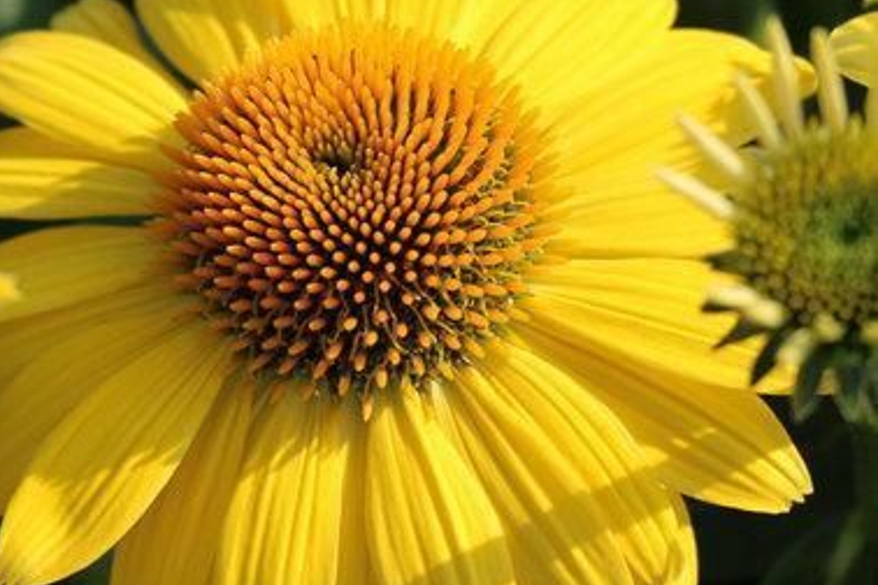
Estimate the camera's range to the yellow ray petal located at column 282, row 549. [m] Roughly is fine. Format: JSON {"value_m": 0.27}
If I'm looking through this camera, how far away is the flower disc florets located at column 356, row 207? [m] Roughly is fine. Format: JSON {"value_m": 0.29}
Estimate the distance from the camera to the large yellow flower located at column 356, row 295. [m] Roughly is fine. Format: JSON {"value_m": 0.28}
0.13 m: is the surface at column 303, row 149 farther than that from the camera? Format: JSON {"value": true}
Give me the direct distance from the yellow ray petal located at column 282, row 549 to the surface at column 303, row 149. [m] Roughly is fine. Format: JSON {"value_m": 0.04}
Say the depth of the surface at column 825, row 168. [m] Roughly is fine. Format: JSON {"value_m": 0.27}
